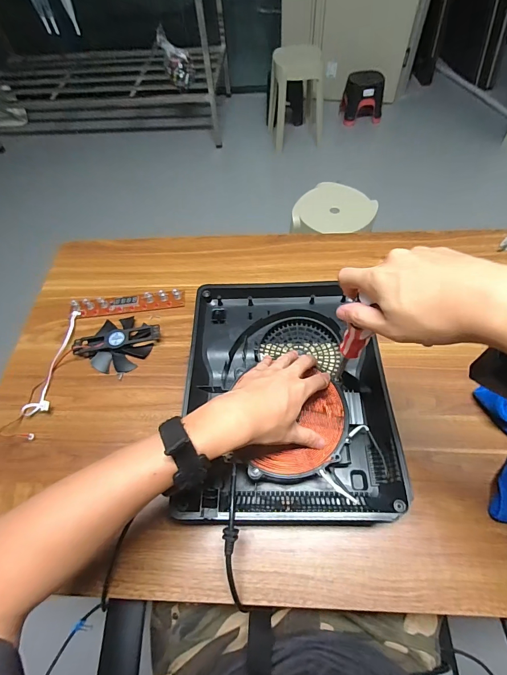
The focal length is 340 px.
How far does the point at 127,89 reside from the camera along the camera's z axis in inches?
82.72

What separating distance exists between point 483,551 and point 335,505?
0.17 metres

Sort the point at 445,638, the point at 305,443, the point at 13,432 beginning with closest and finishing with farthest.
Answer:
the point at 305,443, the point at 13,432, the point at 445,638

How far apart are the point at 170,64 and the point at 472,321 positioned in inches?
98.99

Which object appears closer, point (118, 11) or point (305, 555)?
point (305, 555)

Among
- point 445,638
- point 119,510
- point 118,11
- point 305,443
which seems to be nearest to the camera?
point 119,510

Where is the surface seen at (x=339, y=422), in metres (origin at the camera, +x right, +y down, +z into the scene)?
(0.109, 0.108, 0.437)

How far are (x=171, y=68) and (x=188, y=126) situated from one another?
0.30 metres

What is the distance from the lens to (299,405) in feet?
1.26

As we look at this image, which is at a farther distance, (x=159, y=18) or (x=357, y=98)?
(x=357, y=98)

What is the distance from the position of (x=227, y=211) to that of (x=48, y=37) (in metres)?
1.32

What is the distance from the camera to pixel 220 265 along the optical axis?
2.184 feet

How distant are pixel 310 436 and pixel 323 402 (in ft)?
0.20

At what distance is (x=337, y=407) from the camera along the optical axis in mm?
447

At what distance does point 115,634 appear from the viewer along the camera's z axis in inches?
17.80

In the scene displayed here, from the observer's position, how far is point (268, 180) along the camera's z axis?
88.36 inches

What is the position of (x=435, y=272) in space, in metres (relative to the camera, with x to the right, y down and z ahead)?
(0.135, -0.048, 0.254)

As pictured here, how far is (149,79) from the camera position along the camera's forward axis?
6.849ft

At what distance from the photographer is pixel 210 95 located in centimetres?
201.0

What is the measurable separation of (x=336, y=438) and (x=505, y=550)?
22.6 cm

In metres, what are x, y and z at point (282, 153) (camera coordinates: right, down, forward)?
(0.185, -1.162, 2.164)

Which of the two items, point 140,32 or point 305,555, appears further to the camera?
point 140,32

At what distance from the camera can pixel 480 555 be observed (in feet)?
1.30
